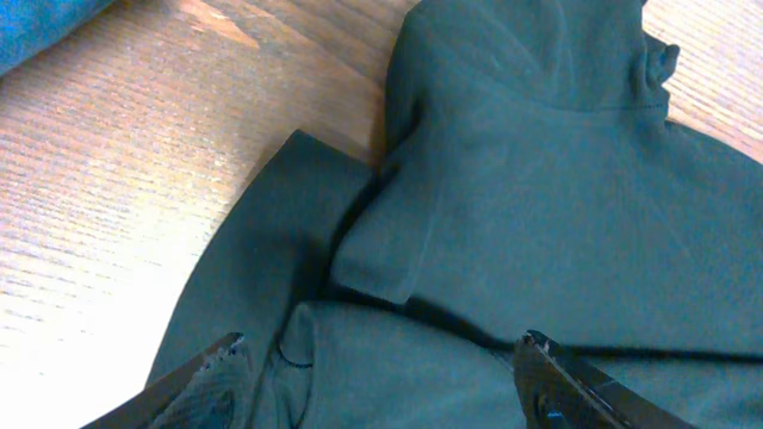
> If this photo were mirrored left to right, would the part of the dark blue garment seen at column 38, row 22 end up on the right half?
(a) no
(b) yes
(b) yes
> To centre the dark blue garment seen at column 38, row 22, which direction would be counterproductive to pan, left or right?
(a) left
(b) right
(b) right
